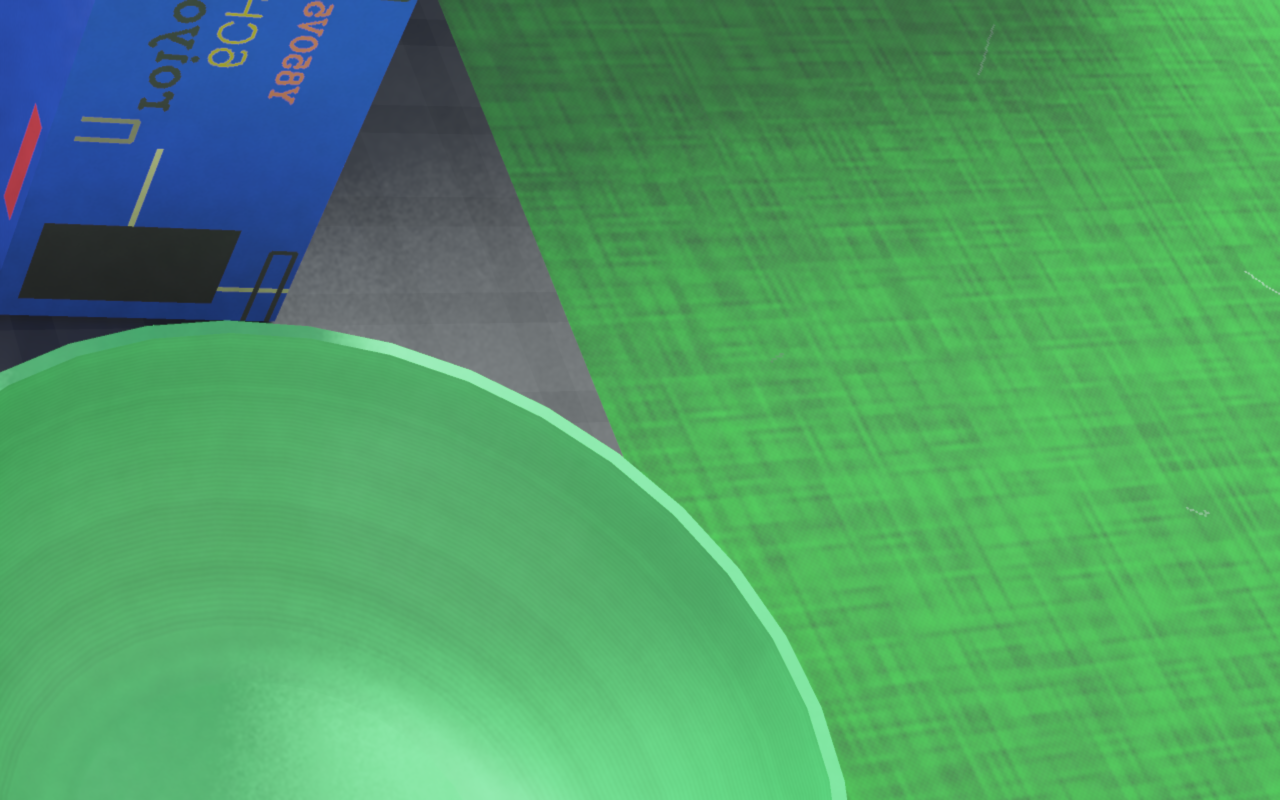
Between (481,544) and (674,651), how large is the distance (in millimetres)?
42

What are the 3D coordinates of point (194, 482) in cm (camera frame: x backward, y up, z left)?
(-60.6, -1.5, 8.2)

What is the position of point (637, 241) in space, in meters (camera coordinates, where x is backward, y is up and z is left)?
(-0.728, 0.035, 0.001)

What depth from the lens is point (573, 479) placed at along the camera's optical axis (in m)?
0.619

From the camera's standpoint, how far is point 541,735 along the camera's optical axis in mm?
613

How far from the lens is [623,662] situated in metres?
0.615

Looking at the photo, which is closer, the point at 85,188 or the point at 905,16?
the point at 85,188

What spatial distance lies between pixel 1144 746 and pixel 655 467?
0.118 metres

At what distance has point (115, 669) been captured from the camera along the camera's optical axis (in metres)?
0.592

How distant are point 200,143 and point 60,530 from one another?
0.264 feet

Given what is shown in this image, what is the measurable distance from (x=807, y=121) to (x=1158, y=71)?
0.116 meters

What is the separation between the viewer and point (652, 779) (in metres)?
0.605

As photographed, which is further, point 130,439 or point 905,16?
point 905,16

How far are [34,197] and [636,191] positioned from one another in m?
0.166

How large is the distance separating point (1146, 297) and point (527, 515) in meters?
0.220

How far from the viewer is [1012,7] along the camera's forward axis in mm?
838

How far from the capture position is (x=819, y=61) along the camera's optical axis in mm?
794

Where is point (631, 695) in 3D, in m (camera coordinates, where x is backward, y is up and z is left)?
(-0.613, -0.055, 0.002)

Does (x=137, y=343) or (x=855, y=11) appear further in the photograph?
(x=855, y=11)

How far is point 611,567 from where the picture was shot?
0.618 metres

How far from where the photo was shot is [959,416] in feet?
2.395
